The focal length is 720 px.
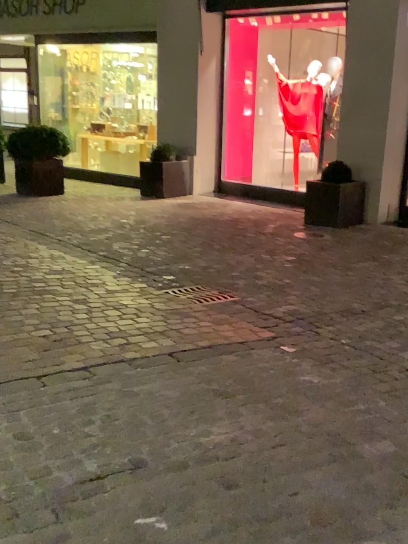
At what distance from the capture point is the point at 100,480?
2454 millimetres

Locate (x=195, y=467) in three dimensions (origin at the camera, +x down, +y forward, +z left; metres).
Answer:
(0.70, 2.56, 0.03)

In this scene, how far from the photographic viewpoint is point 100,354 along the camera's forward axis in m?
3.75

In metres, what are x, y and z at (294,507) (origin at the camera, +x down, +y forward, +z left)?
(0.77, 2.30, -0.29)

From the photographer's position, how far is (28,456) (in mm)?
2632

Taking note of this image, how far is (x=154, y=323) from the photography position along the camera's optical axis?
14.2ft

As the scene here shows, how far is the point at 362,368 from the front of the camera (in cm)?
366

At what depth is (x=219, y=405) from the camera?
3.12 metres

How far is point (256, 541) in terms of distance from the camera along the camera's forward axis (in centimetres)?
210

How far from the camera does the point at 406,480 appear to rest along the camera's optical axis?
2497 mm

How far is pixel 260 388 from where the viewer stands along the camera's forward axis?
3.33m
